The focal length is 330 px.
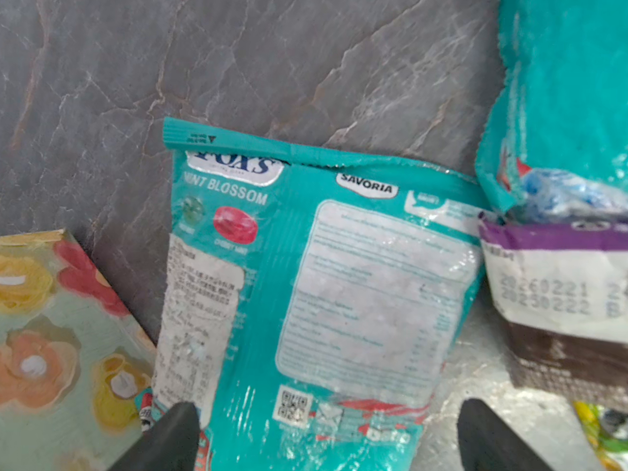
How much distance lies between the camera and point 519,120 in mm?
92

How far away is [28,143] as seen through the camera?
8.51 inches

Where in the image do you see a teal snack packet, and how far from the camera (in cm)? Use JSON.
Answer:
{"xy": [304, 301], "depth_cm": 11.3}

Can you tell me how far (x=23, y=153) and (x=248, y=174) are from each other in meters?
0.194

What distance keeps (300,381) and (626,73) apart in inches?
4.73

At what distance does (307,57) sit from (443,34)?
5.3 cm

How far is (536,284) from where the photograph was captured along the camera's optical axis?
0.088 metres

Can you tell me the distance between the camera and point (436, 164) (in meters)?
0.122

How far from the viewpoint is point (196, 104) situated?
6.35 inches

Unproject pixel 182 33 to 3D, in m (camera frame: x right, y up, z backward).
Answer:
(-0.063, 0.091, -0.159)

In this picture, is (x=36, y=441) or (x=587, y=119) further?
(x=36, y=441)

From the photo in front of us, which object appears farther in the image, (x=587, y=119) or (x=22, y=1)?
(x=22, y=1)

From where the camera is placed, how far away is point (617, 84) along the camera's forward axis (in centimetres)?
7.7

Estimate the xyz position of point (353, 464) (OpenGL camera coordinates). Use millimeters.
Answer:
(14, -76, -115)

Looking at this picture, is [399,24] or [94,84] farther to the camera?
[94,84]

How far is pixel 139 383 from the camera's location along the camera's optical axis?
0.551ft

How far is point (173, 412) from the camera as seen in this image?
0.282ft

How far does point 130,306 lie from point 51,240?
5.5 cm
